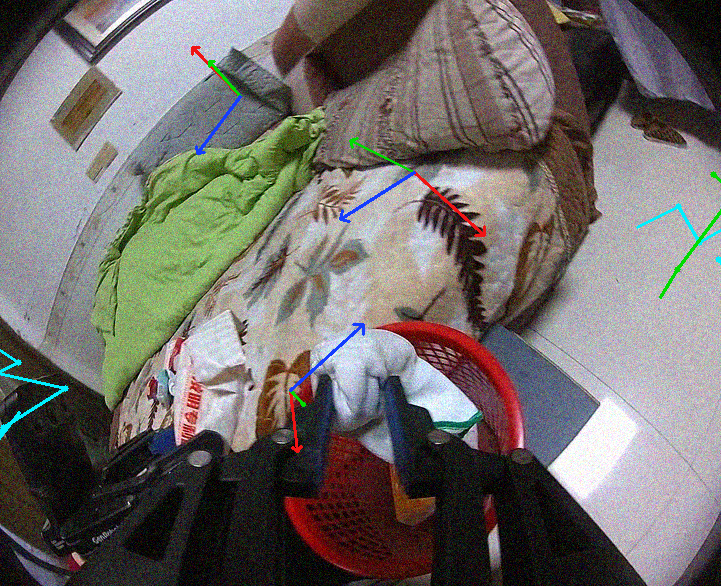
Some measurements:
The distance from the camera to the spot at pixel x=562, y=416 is 251mm.
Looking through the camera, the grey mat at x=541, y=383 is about 291mm away.
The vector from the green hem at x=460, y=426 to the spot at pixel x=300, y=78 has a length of 1051mm.
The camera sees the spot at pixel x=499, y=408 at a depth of 164mm.
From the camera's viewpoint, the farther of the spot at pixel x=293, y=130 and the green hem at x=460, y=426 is the spot at pixel x=293, y=130.
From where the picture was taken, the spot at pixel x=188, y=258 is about 734mm away.
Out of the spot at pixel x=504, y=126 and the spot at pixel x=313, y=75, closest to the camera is the spot at pixel x=504, y=126.
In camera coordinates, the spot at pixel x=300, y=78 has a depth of 682mm.
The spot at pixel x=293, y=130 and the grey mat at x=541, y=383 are 746mm apart.
